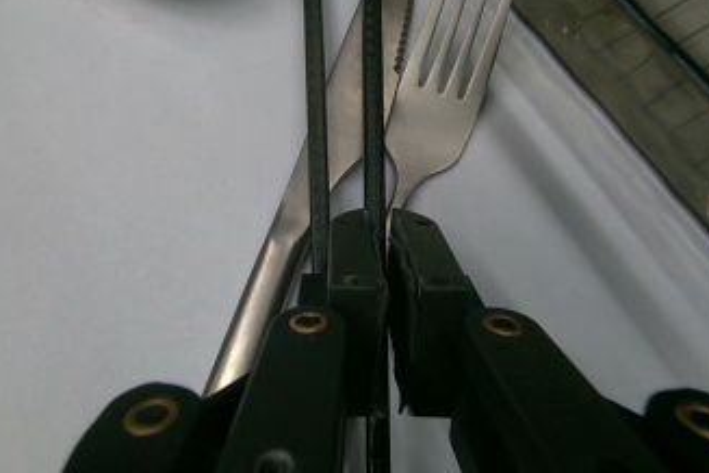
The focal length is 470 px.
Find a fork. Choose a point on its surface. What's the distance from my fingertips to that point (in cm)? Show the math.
Where the fingertips would meet: at (368, 240), depth ≈ 11.2 cm
Fork: at (434, 109), depth ≈ 13.3 cm
Ahead = object depth - fingertip depth = 13.3 - 11.2 = 2.1 cm
Right of the fingertips ≈ 2.0 cm
Down from the fingertips ≈ -3.6 cm
Straight-line distance = sqrt(ahead^2 + right^2 + down^2) = sqrt(2.1^2 + 2.0^2 + (-3.6)^2) = 4.6 cm
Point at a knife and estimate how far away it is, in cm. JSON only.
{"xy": [276, 272], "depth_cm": 12.1}
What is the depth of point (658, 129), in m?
0.12
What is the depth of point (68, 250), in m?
0.13
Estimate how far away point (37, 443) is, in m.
0.12
